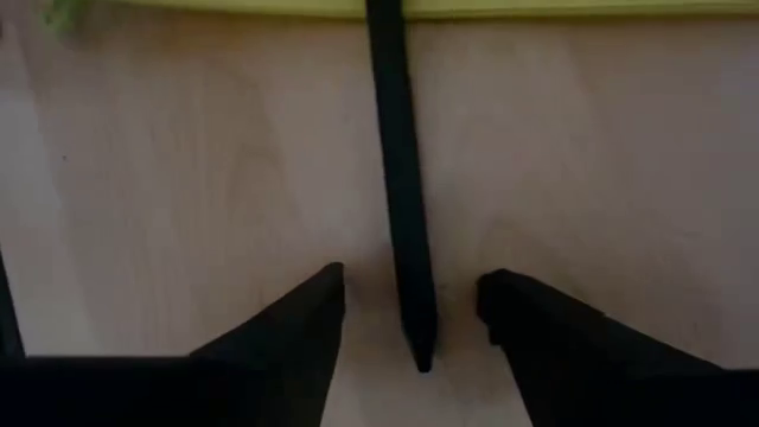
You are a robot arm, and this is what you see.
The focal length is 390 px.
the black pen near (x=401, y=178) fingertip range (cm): 3
